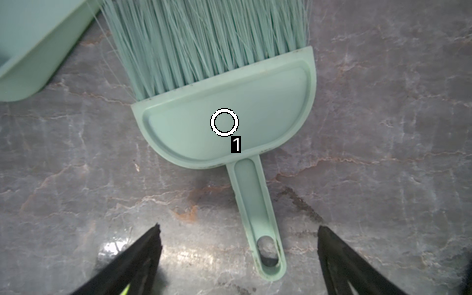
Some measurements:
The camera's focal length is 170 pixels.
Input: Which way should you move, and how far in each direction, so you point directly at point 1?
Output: It needs 0.009 metres to the left and 0.047 metres up.
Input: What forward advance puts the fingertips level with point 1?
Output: Around 0.048 metres to go.
